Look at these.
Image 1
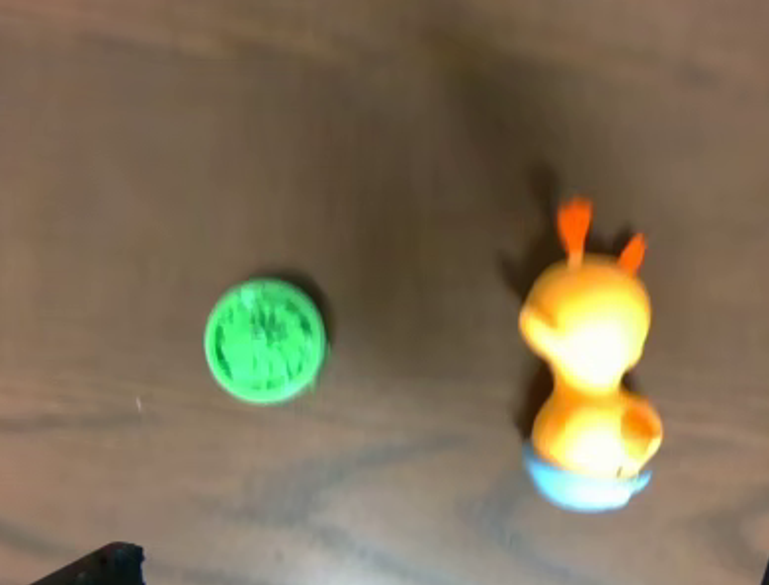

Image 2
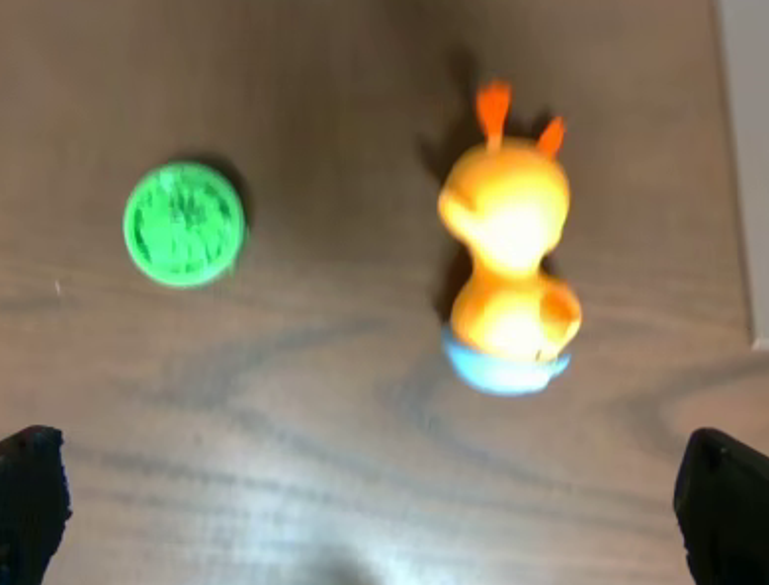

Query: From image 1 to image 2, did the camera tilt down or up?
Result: Down.
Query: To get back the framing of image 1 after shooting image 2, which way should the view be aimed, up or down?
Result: Up.
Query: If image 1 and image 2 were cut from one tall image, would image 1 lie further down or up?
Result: Up.
